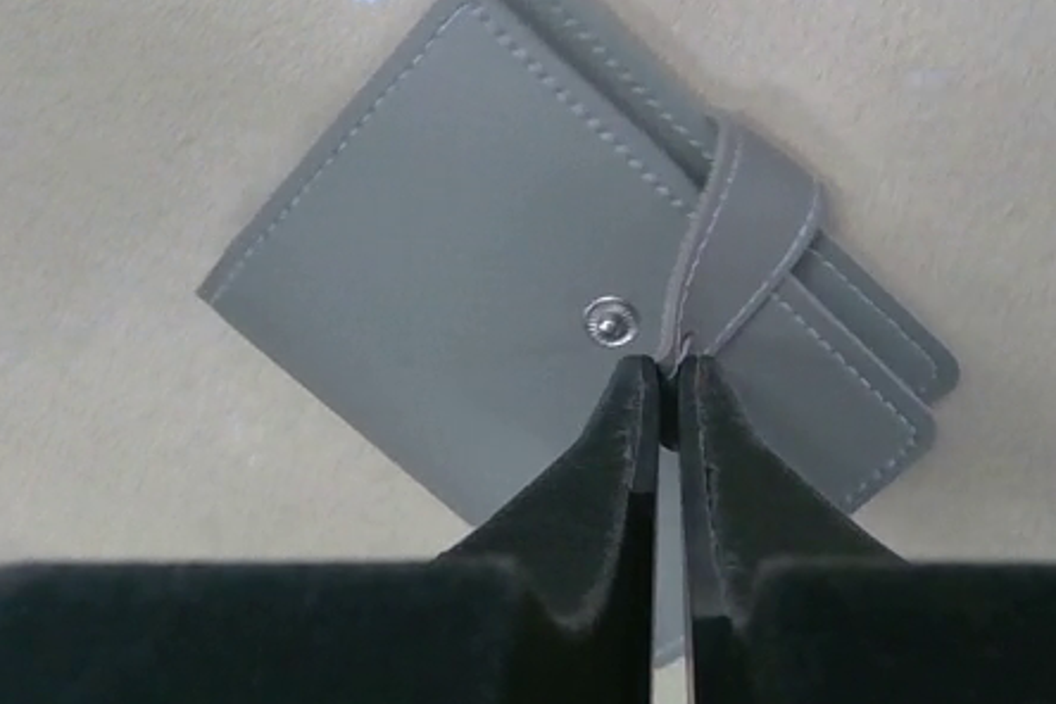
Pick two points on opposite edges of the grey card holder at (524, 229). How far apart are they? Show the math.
Real size ≈ 8.7 cm
Edges: (448, 502), (755, 133)
Apparent size = √((755 - 448)² + (502 - 133)²) = 480 px
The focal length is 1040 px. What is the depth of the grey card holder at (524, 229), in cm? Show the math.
Depth = focal length × real size / apparent size = 1040 × 8.7 / 480 = 18.9 cm
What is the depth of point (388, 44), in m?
0.171
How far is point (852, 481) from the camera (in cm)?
18.2
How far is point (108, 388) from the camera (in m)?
0.190
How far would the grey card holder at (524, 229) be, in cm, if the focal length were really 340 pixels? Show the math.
Depth = focal length × real size / apparent size = 340 × 8.7 / 480 = 6.2 cm
